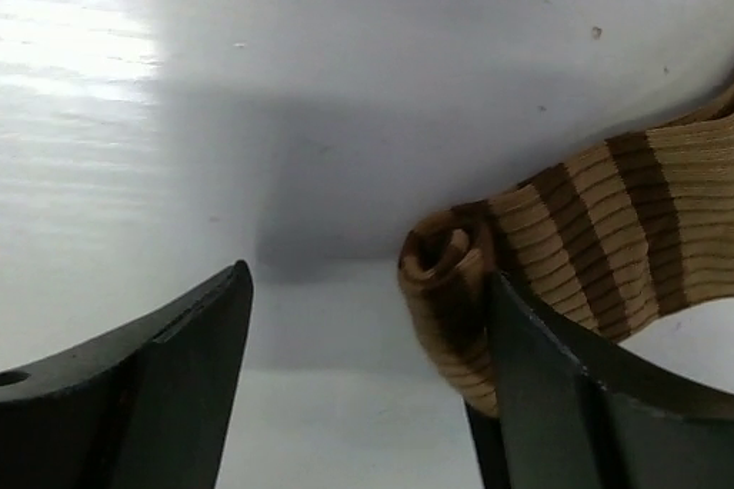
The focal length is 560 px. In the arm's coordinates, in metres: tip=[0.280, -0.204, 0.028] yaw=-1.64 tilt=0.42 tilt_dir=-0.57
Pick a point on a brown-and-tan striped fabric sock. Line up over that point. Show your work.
Brown-and-tan striped fabric sock: at (717, 203)
Going straight down, the gripper lands at: (357, 243)
Error right in the picture ~ 0.107 m
Error up in the picture ~ 0.010 m
Picture right, in the arm's axes = (cos(yaw), sin(yaw)) = (cos(-1.64), sin(-1.64)) = (-0.069, -0.998)
Picture up, in the arm's axes = (-sin(yaw), cos(yaw)) = (0.998, -0.069)
Move = error right * picture right + error up * picture up = 0.107 * (-0.069, -0.998) + 0.010 * (0.998, -0.069) = (0.003, -0.107) m
Goal = tip + move = (0.280, -0.204) + (0.003, -0.107) = (0.283, -0.311) m
Length of the move = sqrt(0.003**2 + (-0.107)**2) = 0.107 m
Lined up before moving (within 0.02 m)? 0.107 >= 0.02, so no
